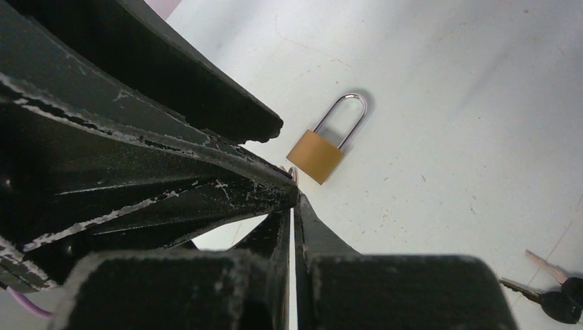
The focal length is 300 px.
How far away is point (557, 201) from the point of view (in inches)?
10.16

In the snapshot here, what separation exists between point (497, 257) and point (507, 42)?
8.86 inches

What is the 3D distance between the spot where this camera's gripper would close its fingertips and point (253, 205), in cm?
4.4

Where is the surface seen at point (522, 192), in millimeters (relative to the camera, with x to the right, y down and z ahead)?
(210, 24, 270)

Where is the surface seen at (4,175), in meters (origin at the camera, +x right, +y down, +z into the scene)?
(-0.067, 0.002, 0.068)

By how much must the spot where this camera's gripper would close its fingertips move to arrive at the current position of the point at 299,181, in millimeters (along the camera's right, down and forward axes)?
(7, 1, 210)

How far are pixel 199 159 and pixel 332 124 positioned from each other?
11.70 inches

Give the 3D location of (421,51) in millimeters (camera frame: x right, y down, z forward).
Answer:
(151, -135, 347)

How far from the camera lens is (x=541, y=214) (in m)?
0.260

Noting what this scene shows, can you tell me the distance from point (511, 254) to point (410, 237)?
85mm

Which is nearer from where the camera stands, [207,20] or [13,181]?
[13,181]

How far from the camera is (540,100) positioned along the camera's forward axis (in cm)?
28.6

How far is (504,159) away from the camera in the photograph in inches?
11.14

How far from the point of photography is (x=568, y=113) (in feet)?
0.898

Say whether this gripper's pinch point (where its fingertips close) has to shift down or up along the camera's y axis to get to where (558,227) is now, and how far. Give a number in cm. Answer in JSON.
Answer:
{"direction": "down", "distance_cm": 3.6}

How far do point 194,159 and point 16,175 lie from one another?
0.041 meters

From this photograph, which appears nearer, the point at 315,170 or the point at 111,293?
the point at 111,293

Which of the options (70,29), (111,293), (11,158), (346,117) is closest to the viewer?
(111,293)

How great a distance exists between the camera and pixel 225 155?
0.282 ft

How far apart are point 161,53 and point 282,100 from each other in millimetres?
308

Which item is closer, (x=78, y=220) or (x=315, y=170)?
(x=78, y=220)

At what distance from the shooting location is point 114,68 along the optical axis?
0.103 meters

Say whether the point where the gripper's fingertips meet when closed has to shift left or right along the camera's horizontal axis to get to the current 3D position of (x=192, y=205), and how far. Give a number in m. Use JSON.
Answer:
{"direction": "left", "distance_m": 0.033}

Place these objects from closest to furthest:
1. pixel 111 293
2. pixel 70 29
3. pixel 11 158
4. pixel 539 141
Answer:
pixel 111 293 → pixel 11 158 → pixel 70 29 → pixel 539 141

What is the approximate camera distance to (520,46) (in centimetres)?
30.7

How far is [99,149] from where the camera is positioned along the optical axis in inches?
2.88
